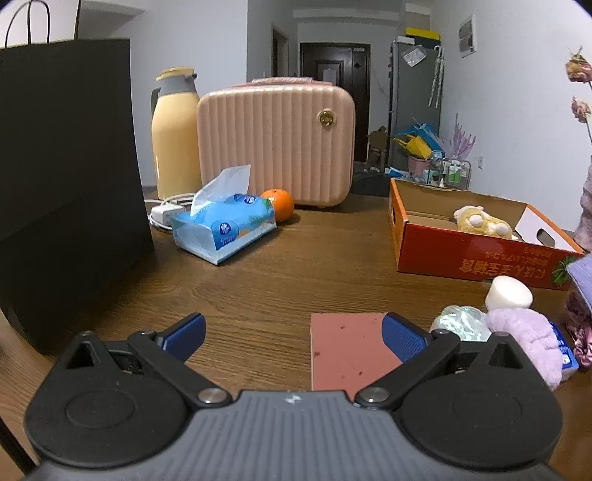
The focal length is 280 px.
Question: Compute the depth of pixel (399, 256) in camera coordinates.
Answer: 34 cm

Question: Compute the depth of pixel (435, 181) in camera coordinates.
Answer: 200 cm

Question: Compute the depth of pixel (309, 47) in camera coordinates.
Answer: 383 cm

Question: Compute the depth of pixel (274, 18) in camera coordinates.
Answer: 267 cm

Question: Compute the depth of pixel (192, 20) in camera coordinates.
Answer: 205 cm

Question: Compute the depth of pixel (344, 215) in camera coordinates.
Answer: 52 cm

